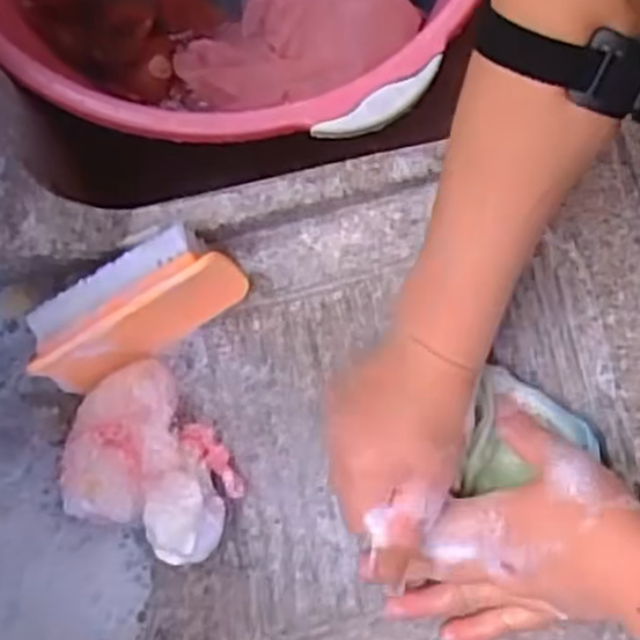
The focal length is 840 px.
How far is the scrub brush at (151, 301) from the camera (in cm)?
54.1
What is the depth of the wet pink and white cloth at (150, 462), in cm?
52.5
